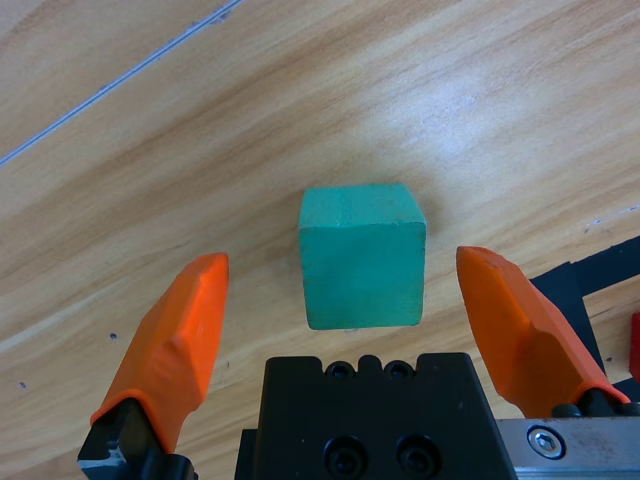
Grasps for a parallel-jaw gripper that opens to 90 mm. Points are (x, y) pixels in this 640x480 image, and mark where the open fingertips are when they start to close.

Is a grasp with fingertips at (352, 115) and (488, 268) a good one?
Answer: No

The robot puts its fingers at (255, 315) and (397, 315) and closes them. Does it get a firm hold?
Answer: No

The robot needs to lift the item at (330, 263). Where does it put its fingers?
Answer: [[278, 245], [435, 235]]

